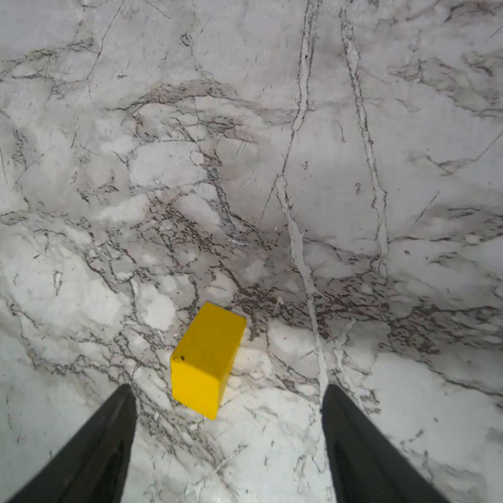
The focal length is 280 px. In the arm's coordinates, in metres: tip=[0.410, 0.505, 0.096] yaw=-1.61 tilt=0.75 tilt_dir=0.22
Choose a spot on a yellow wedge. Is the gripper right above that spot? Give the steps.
Yellow wedge: pixel (207, 356)
Where the gripper would land: (257, 365)
Gap right in the image ~ -0.023 m
Gap up in the image ~ 0.007 m
Image right, in the arm's axes = (cos(yaw), sin(yaw)) = (cos(-1.61), sin(-1.61)) = (-0.039, -0.999)
Image up, in the arm's axes = (-sin(yaw), cos(yaw)) = (0.999, -0.039)
Move = gap right * image right + gap up * image up = -0.023 * (-0.039, -0.999) + 0.007 * (0.999, -0.039) = (0.008, 0.023) m
Goal = tip + move = (0.410, 0.505) + (0.008, 0.023) = (0.418, 0.528) m
Distance to move = sqrt(0.008**2 + 0.023**2) = 0.024 m
Lined up (within 0.02 m)? 0.024 >= 0.02, so no
